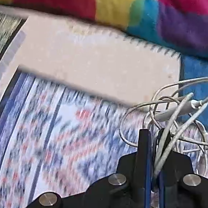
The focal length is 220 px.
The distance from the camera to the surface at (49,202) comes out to 7.4 cm.
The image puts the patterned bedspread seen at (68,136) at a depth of 21.8 cm.
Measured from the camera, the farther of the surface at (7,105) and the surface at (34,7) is the surface at (34,7).
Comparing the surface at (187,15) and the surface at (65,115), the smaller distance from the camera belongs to the surface at (65,115).
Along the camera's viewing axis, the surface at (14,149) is 19.9 cm out.
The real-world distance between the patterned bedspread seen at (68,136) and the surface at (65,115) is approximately 2.2 cm.
